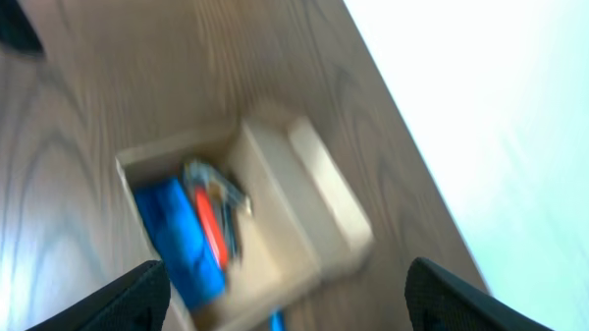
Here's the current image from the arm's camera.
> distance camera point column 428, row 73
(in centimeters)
58.1
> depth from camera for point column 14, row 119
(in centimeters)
36.7
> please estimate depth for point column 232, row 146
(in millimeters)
404
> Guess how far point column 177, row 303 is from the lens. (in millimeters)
287
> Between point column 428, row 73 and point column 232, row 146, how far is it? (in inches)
15.5
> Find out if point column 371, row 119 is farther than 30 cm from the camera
Yep.
